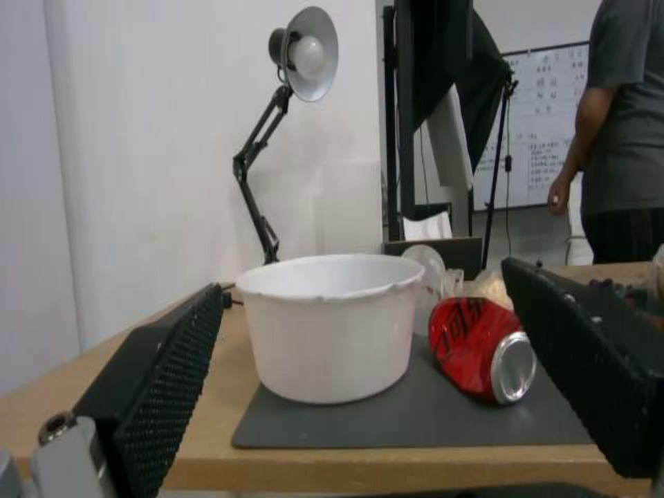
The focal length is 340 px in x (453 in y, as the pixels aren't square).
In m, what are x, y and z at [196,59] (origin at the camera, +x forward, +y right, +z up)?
(0.901, -0.362, 0.400)

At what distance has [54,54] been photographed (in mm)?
928

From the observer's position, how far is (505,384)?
1.004 ft

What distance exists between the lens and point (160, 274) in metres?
0.963

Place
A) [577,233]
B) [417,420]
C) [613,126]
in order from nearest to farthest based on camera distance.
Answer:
[417,420] → [613,126] → [577,233]

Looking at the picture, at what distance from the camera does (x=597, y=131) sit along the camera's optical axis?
1139 millimetres

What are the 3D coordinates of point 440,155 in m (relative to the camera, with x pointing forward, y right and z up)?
(1.575, 0.511, 0.357)

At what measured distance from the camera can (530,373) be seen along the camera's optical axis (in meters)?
0.311

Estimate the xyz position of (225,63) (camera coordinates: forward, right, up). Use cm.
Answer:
(89.7, -28.4, 38.9)

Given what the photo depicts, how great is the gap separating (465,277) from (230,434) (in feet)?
2.080

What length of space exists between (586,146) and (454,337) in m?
1.167

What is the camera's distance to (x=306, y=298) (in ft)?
0.995

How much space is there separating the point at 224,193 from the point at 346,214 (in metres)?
0.344

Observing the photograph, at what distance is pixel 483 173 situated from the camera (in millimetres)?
2554

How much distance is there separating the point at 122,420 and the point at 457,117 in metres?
1.399

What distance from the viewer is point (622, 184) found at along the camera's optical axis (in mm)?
1098

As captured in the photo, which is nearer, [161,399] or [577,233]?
[161,399]

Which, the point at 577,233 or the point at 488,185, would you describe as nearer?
the point at 577,233

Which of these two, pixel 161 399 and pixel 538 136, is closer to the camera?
pixel 161 399

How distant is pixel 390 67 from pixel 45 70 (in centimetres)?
120.8

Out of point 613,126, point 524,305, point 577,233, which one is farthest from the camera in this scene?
point 577,233

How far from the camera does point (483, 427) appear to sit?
0.286 m

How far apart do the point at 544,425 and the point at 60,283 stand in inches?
44.36
